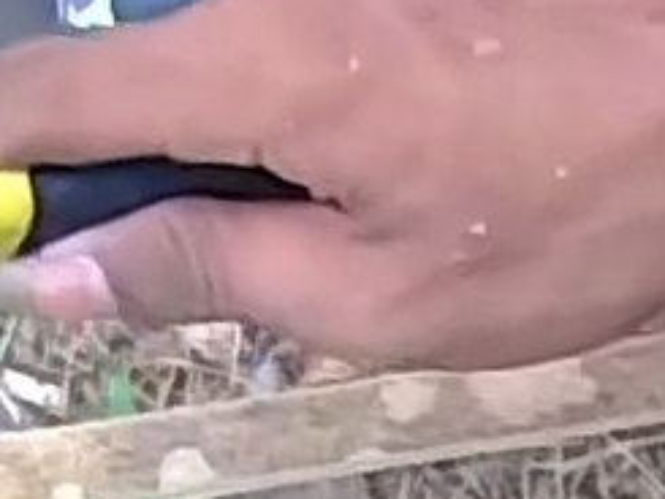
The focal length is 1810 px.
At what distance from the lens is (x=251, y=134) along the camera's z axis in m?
0.270

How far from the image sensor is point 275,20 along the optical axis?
26.8cm

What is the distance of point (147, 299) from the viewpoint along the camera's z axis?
0.290 meters

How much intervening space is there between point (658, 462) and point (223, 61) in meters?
0.178

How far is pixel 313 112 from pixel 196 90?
0.019 metres

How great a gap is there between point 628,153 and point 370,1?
44mm

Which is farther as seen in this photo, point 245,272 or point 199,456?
point 199,456

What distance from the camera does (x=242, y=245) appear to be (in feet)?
0.930

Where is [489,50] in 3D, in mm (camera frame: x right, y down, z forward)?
(23, -29, 268)

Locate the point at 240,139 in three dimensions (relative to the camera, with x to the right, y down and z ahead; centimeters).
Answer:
(-1.4, -1.6, 27.1)

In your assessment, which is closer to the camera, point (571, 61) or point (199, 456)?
point (571, 61)

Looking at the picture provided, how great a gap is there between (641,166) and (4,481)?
16.4 cm

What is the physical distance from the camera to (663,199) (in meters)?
0.269

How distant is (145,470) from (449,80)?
142mm

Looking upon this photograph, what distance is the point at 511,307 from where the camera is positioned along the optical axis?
0.894 feet

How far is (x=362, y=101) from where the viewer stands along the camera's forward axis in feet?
0.862

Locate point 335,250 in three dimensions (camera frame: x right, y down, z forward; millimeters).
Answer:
(0, 0, 274)

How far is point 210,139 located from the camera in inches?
10.74

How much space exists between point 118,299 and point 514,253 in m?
0.066

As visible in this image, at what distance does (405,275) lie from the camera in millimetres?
270

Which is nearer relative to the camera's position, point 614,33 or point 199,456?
point 614,33
